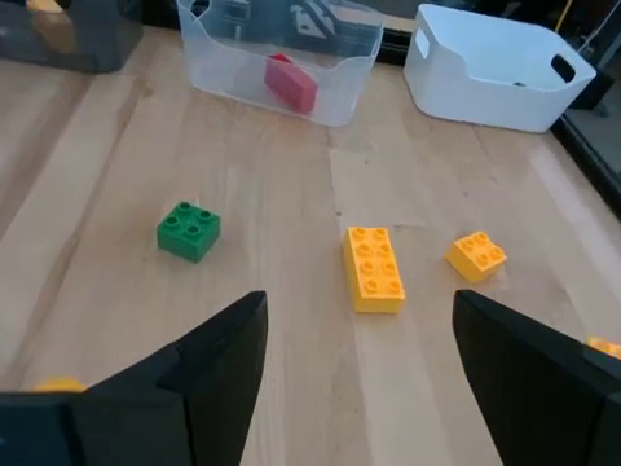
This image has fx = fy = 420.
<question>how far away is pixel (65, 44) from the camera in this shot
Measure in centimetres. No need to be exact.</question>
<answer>About 38 centimetres.</answer>
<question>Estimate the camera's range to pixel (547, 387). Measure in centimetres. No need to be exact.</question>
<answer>About 7 centimetres.</answer>
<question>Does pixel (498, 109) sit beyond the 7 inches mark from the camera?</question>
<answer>Yes.</answer>
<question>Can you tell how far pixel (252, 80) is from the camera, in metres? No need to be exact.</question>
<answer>About 0.40 metres.</answer>
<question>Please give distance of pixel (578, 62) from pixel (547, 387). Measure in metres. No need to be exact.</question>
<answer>About 0.53 metres.</answer>
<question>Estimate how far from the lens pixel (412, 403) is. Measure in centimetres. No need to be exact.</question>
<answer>About 24 centimetres.</answer>
